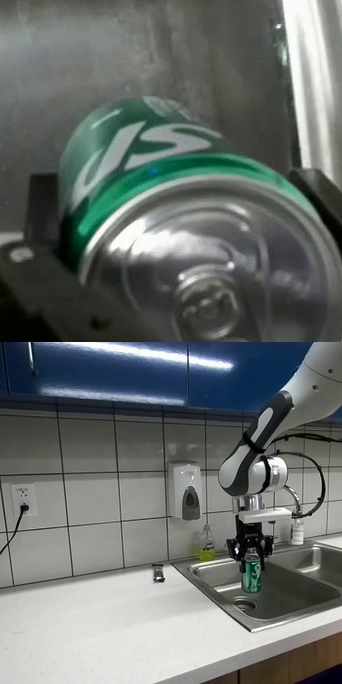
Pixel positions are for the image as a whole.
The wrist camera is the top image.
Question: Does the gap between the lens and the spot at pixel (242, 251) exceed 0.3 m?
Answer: nope

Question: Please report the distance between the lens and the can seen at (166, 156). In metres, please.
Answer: 0.149 m

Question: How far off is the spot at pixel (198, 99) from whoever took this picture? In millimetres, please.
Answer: 373 mm

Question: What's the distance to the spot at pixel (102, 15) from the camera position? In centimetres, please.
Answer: 36.4 cm

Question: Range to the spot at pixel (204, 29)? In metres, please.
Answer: 0.350 m

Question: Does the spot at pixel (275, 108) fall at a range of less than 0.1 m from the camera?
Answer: nope

